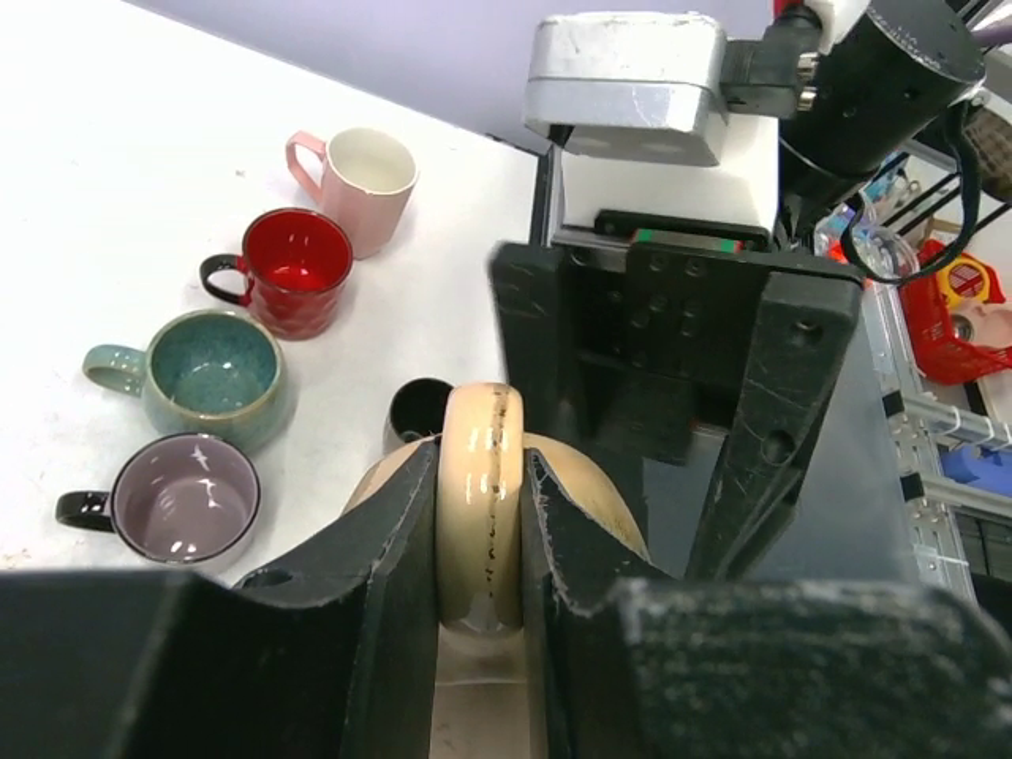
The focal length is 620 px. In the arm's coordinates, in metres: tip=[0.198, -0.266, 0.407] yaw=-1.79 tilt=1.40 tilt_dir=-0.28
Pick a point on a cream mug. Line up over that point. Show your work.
Cream mug: pixel (479, 478)
Where the gripper would land: (481, 458)
Gap right in the image ≈ -0.008 m
Gap up in the image ≈ -0.015 m
Image right, in the arm's axes = (cos(yaw), sin(yaw)) = (cos(-1.79), sin(-1.79)) = (-0.217, -0.976)
Image up, in the arm's axes = (-sin(yaw), cos(yaw)) = (0.976, -0.217)
Move = gap right · image right + gap up · image up = -0.008 · (-0.217, -0.976) + (-0.015) · (0.976, -0.217) = (-0.013, 0.011) m
Target = tip + move = (0.198, -0.266) + (-0.013, 0.011) = (0.185, -0.255) m
Distance to move = √((-0.013)² + 0.011²) = 0.017 m
Lined up to begin with (within 0.02 m)? 0.017 < 0.02, so yes
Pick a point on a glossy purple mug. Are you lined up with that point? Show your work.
Glossy purple mug: pixel (181, 505)
Where the gripper would land: (481, 458)
Gap right in the image ≈ -0.120 m
Gap up in the image ≈ 0.089 m, after correcting for the viewing angle (in raw pixels, the point is below the landing spot)
Image right, in the arm's axes = (cos(yaw), sin(yaw)) = (cos(-1.79), sin(-1.79)) = (-0.217, -0.976)
Image up, in the arm's axes = (-sin(yaw), cos(yaw)) = (0.976, -0.217)
Move = gap right · image right + gap up · image up = -0.120 · (-0.217, -0.976) + 0.089 · (0.976, -0.217) = (0.113, 0.098) m
Target = tip + move = (0.198, -0.266) + (0.113, 0.098) = (0.311, -0.168) m
Distance to move = √(0.113² + 0.098²) = 0.150 m
Lined up (within 0.02 m)? 0.150 ≥ 0.02, so no
